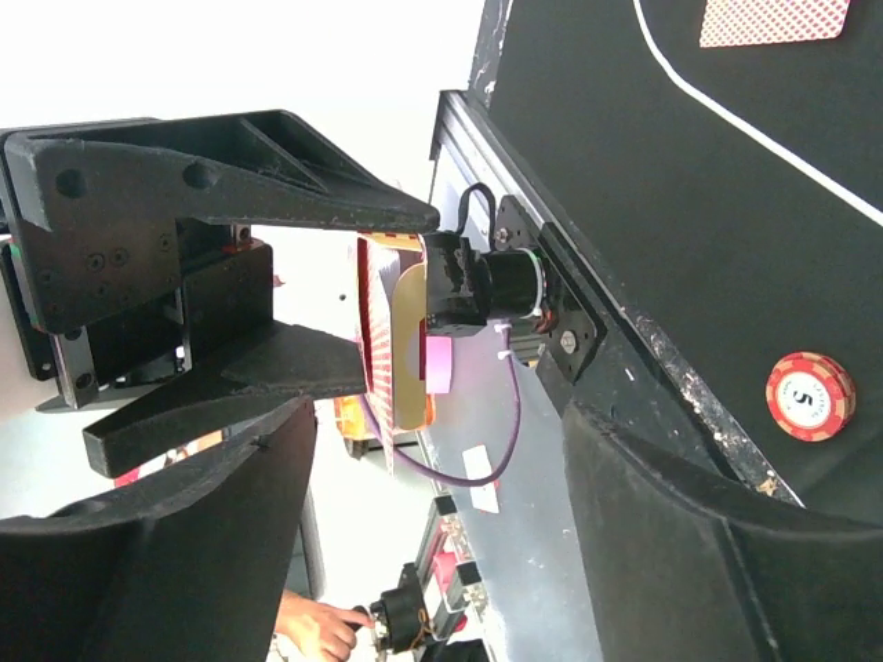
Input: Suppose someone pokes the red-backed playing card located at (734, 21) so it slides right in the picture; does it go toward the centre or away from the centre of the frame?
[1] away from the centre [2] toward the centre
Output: 1
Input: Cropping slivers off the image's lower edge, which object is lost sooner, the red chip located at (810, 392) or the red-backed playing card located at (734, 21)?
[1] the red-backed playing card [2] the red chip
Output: 2
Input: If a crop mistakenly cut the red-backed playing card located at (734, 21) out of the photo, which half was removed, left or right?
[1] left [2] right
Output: 2
